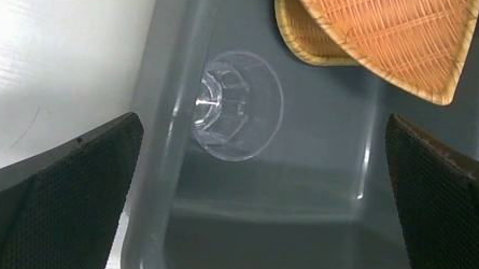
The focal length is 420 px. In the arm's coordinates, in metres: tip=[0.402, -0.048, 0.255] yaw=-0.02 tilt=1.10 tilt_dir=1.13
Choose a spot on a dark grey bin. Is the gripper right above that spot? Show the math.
Dark grey bin: pixel (281, 237)
Spot straight below the gripper: (146, 113)
Error right in the image: about 0.170 m
Error up in the image: about -0.122 m
Image right, in the arm's axes = (cos(yaw), sin(yaw)) = (cos(-0.02), sin(-0.02)) = (1.000, -0.020)
Image up, in the arm's axes = (-sin(yaw), cos(yaw)) = (0.020, 1.000)
Move = error right * image right + error up * image up = 0.170 * (1.000, -0.020) + (-0.122) * (0.020, 1.000) = (0.168, -0.125) m
New position = tip + move = (0.402, -0.048) + (0.168, -0.125) = (0.570, -0.173) m
Distance to move = sqrt(0.168^2 + (-0.125)^2) = 0.209 m
Lined up (within 0.02 m)? 0.209 >= 0.02, so no
